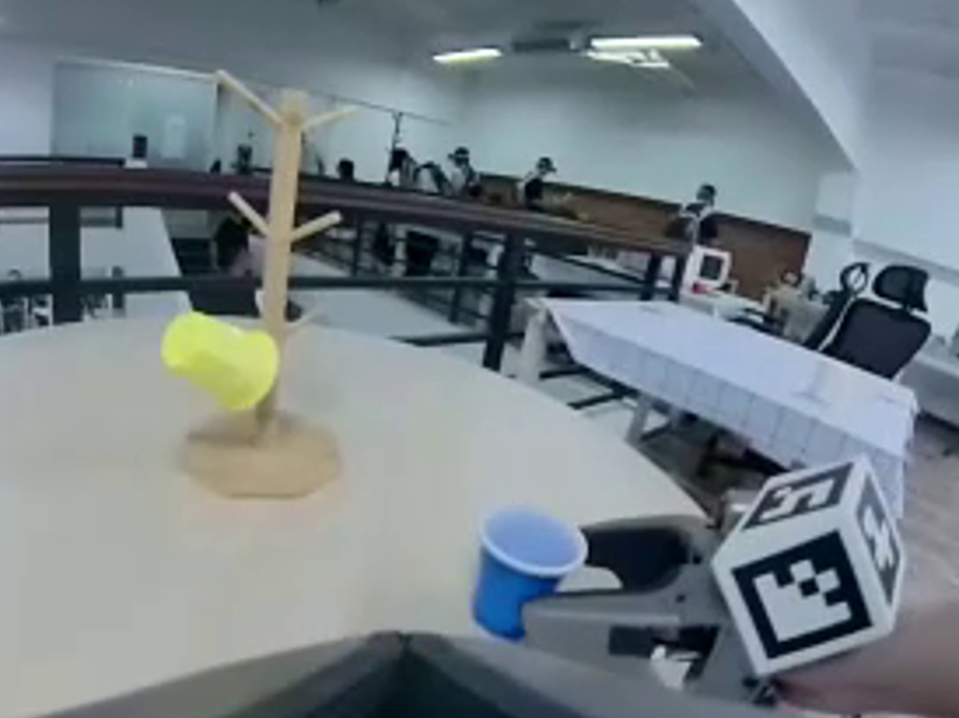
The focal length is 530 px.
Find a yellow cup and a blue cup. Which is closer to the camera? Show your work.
Yellow cup: at (229, 362), depth ≈ 41.9 cm
Blue cup: at (533, 548), depth ≈ 34.5 cm
Compare the depths: 34.5 < 41.9
Closer: blue cup
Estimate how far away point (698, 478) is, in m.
2.25
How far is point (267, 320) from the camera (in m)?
0.47
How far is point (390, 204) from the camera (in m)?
1.30
